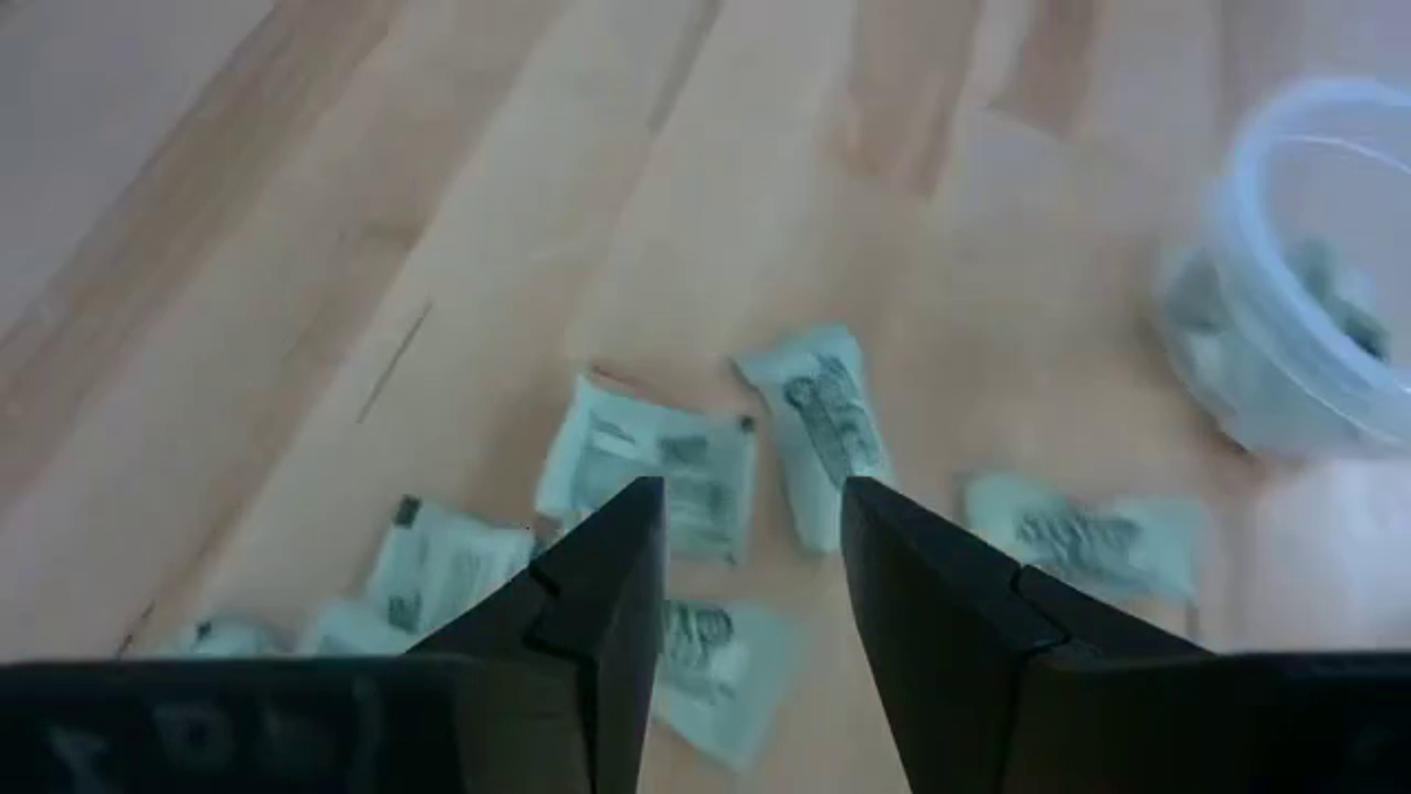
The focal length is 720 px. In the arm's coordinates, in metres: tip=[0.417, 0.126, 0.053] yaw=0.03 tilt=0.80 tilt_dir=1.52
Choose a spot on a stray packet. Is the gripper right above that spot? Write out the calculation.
Stray packet: pixel (805, 376)
Where the gripper would land: (722, 589)
Offset right in the picture ≈ 0.022 m
Offset up in the picture ≈ 0.053 m
Picture right, in the arm's axes = (cos(yaw), sin(yaw)) = (cos(0.03), sin(0.03)) = (1.000, 0.030)
Picture up, in the arm's axes = (-sin(yaw), cos(yaw)) = (-0.030, 1.000)
Move = offset right × picture right + offset up × picture up = 0.022 × (1.000, 0.030) + 0.053 × (-0.030, 1.000) = (0.020, 0.054) m
Target = tip + move = (0.417, 0.126) + (0.020, 0.054) = (0.437, 0.180) m
Distance to move = √(0.020² + 0.054²) = 0.058 m
Lined up (within 0.02 m)? 0.058 ≥ 0.02, so no
